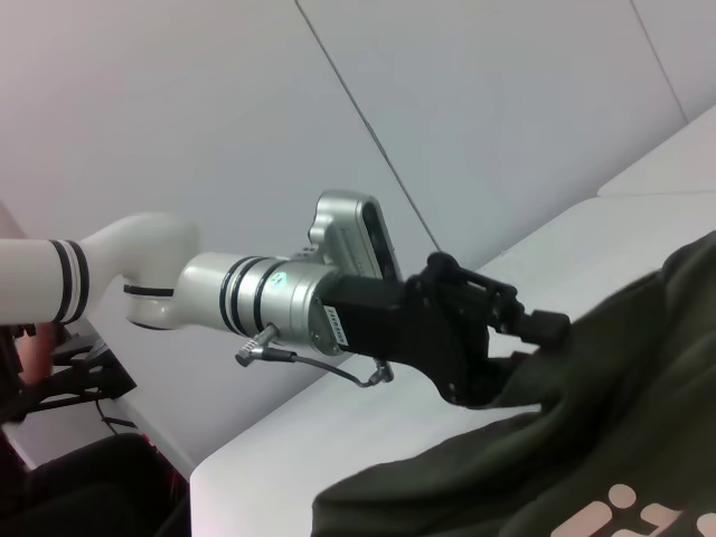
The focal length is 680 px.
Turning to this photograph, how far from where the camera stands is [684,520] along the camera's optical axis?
0.31m

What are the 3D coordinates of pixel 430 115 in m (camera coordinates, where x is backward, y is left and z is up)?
(-0.839, -0.081, 0.192)

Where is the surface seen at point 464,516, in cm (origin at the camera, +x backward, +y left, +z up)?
(-40.4, -5.9, -14.5)

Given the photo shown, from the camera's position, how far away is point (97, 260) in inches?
19.60

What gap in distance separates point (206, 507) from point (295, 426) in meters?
0.12

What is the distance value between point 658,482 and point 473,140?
22.96 inches

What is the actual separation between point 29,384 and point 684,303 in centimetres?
146.7

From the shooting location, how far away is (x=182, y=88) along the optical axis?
0.76 meters

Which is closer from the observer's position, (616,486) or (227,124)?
(616,486)

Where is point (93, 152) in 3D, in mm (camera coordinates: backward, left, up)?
(-744, 295, 129)

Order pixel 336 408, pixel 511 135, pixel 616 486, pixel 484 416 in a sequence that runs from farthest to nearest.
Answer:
1. pixel 511 135
2. pixel 336 408
3. pixel 484 416
4. pixel 616 486

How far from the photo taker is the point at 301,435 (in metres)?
0.68

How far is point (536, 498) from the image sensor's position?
0.37 meters

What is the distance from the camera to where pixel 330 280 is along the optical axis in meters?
0.45

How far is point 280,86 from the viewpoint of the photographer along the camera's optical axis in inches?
31.02

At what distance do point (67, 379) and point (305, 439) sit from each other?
1183mm

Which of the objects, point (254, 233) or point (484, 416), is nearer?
point (484, 416)

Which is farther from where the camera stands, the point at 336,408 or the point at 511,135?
the point at 511,135

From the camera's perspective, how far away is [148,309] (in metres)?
0.53

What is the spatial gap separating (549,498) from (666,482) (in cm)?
5.9

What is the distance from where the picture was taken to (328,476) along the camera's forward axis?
1.873 ft

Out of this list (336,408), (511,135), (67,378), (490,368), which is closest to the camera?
(490,368)

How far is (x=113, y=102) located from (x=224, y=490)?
16.83 inches
